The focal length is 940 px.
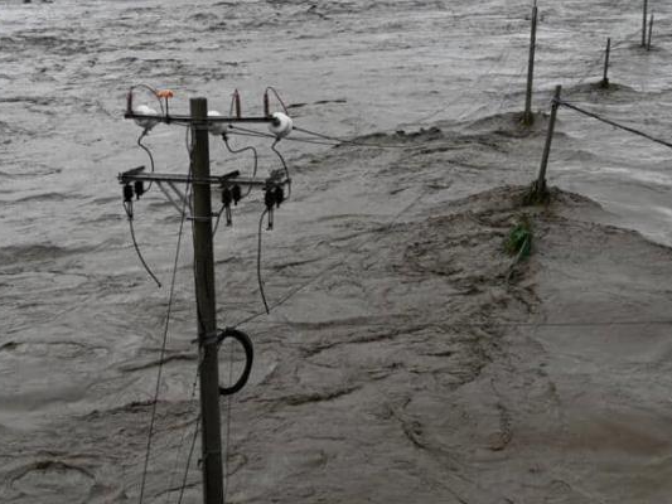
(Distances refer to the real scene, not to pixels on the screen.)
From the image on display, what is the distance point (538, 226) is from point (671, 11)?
131ft

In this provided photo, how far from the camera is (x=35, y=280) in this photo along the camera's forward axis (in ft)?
55.1

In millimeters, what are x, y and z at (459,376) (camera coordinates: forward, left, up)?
(12647, -1671, -1679)

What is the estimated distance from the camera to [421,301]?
14785 millimetres

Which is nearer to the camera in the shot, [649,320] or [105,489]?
[105,489]

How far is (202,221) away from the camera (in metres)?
7.74

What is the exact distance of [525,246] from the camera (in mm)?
15570

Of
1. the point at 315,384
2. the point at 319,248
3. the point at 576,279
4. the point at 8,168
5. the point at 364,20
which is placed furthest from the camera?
the point at 364,20

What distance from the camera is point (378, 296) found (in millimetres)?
15178

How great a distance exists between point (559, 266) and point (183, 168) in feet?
39.8

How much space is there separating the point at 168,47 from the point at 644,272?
3134cm

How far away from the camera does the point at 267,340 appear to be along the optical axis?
14.0 meters

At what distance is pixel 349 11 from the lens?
5453cm

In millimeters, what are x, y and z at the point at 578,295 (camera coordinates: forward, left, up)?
(14405, -3735, -671)

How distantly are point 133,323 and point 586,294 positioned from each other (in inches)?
279

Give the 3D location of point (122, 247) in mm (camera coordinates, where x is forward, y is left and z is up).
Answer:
(18207, 4121, 85)

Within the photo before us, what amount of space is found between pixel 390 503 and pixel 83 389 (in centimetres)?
493

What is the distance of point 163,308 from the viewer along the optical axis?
50.0 ft

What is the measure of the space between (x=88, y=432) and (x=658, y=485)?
6884 mm

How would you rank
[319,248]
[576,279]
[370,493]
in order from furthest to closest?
[319,248], [576,279], [370,493]

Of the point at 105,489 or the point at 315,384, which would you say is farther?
the point at 315,384

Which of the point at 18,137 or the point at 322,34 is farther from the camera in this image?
the point at 322,34

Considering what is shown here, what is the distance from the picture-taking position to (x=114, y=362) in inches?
537
